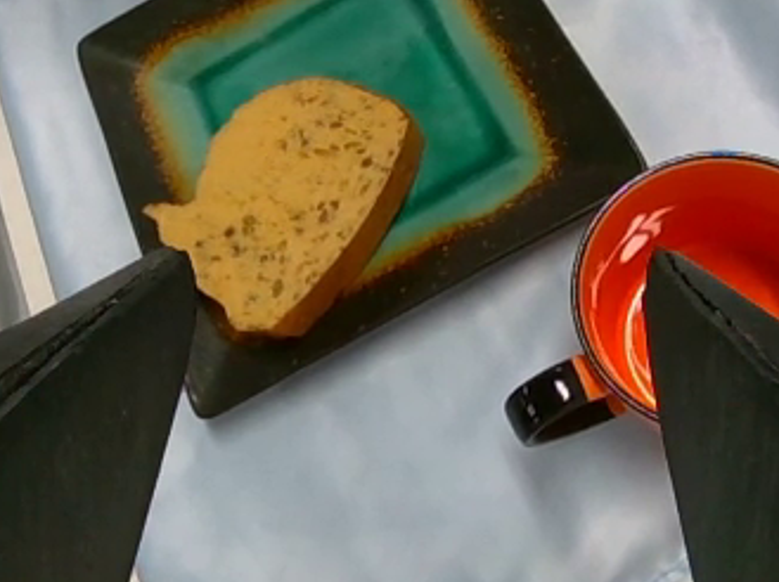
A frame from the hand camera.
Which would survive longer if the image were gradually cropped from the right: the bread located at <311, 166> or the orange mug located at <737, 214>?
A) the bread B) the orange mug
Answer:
A
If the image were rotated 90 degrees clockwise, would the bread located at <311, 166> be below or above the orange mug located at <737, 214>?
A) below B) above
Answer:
B
